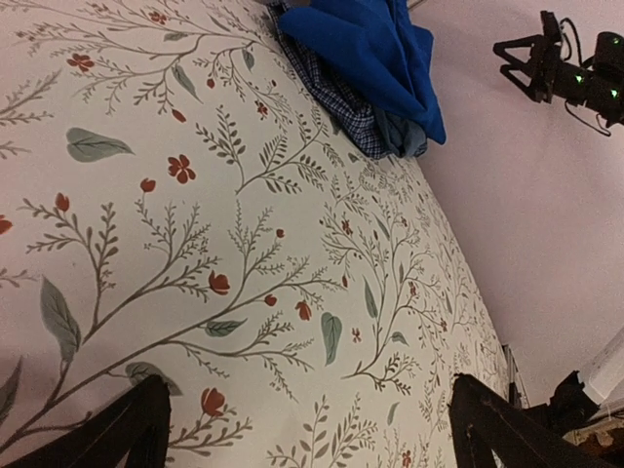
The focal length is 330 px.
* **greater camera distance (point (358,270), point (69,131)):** Point (358,270).
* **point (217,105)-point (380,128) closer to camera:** Point (217,105).
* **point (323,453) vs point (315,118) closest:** Point (323,453).
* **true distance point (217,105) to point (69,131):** 104 mm.
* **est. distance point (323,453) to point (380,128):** 302 mm.
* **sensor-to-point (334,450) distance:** 149 mm.
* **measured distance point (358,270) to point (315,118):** 153 mm.
